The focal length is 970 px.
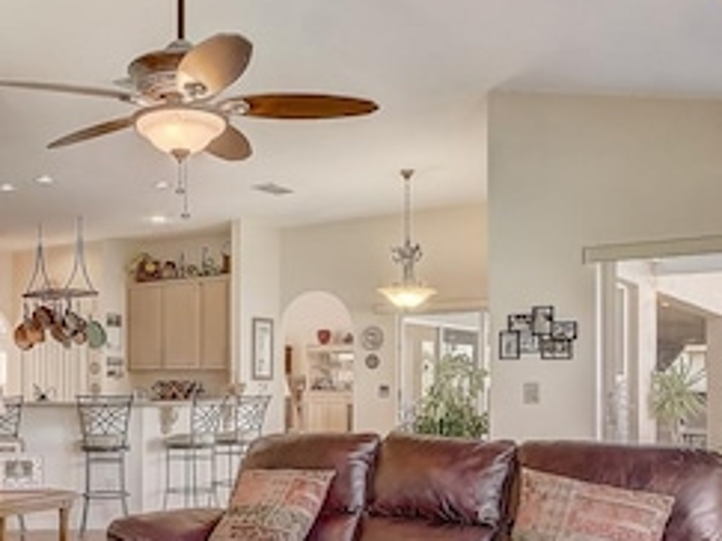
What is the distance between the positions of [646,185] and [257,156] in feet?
8.60

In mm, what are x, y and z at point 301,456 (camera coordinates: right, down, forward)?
(-260, 798, 4128)

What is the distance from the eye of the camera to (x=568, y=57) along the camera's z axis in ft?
16.3

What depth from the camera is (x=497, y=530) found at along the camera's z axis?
369 cm

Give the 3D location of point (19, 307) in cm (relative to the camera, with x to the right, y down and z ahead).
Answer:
(-412, 43, 1122)

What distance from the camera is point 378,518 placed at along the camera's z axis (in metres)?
3.89

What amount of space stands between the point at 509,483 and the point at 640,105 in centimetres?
261

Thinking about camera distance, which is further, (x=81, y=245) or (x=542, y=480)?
(x=81, y=245)

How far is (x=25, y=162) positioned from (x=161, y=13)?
3035 mm

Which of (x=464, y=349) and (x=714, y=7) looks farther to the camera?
(x=464, y=349)

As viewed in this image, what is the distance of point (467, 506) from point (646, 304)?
8.30 feet

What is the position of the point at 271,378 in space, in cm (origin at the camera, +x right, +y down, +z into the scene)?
(-93, 112, 992)

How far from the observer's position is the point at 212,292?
9896 mm

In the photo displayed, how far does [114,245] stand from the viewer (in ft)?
35.3

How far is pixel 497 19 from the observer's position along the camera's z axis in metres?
4.43

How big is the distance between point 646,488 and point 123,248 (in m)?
8.20

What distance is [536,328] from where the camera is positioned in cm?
582

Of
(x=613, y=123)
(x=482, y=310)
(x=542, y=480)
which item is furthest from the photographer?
(x=482, y=310)

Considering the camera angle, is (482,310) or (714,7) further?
(482,310)

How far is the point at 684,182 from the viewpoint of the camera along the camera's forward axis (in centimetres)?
548

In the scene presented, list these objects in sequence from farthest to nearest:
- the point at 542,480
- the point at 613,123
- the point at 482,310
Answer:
the point at 482,310 → the point at 613,123 → the point at 542,480

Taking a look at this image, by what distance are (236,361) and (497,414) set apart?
408cm

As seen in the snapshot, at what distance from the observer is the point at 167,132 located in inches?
131
